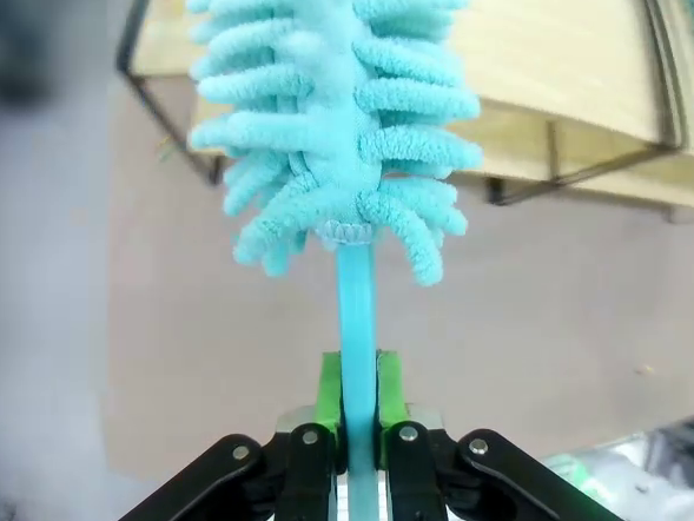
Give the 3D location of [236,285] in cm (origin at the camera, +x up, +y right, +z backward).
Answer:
(-3.4, -15.0, -56.7)

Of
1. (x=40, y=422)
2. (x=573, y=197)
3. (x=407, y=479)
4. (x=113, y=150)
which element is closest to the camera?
(x=407, y=479)

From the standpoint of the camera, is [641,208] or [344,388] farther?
[641,208]

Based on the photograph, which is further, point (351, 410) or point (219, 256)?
point (219, 256)

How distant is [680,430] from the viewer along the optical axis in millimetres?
1513

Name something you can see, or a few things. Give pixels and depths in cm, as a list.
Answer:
- teal fluffy duster (339, 111): 9.1 cm

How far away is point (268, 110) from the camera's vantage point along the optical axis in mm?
95

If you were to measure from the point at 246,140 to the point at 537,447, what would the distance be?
720 mm

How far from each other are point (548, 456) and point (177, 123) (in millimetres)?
799

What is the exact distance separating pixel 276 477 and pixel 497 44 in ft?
0.94

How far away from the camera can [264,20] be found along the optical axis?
90 mm

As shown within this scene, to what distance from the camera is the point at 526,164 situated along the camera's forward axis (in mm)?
452

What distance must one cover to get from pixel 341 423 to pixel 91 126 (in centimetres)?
148.6

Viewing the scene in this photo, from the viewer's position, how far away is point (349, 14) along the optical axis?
0.09 meters

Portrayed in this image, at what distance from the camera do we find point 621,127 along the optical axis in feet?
0.89

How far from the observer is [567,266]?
63.0 centimetres

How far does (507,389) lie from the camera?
2.023 ft

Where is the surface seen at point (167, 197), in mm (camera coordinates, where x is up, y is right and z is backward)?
(88, -249, -556)
